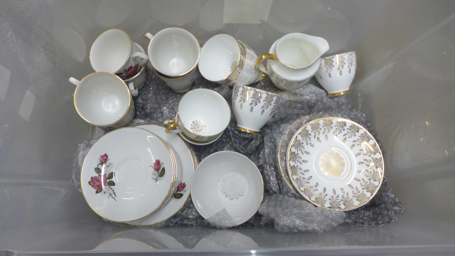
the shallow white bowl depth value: 0.400 m
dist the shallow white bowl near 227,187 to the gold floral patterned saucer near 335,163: 0.160 m
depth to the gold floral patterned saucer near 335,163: 0.382 m
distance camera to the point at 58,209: 0.364 m
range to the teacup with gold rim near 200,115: 0.422 m
